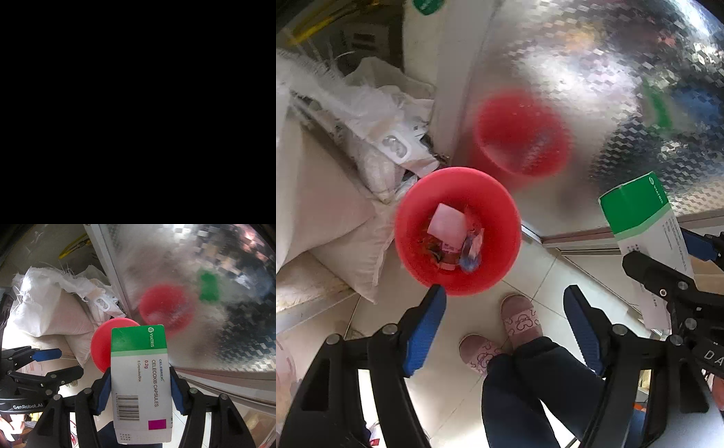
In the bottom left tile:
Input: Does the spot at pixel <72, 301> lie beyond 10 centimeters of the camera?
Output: yes
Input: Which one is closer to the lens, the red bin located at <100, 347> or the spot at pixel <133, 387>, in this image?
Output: spot at pixel <133, 387>
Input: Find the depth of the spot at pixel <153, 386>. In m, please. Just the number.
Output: 0.087
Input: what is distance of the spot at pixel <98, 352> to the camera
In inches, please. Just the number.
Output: 16.3
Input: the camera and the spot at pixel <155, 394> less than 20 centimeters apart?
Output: yes
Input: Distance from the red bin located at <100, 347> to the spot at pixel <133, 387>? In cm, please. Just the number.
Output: 36.9
